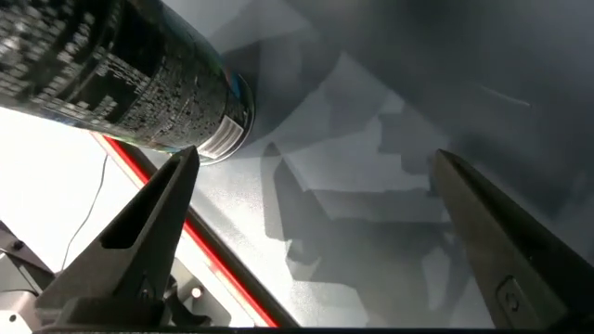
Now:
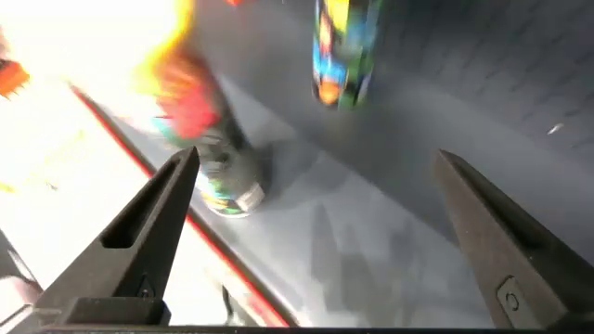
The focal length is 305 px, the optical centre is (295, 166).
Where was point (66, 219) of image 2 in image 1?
out of view
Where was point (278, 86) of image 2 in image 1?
out of view
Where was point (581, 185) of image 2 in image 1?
out of view
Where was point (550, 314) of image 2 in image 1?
on the gripper
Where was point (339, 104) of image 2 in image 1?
out of view
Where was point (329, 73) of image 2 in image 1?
out of view
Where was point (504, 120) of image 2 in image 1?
out of view
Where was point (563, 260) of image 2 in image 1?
on the gripper
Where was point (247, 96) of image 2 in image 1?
out of view
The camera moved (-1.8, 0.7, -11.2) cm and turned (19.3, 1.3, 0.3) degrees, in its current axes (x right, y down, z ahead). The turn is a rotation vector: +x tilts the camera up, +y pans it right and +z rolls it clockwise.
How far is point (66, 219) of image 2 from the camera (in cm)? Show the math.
Match in image 1: out of view, so can't triangulate
Estimated depth ~ 33.5 cm
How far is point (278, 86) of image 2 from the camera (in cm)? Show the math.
Match in image 1: out of view, so can't triangulate
Estimated depth ~ 39.8 cm
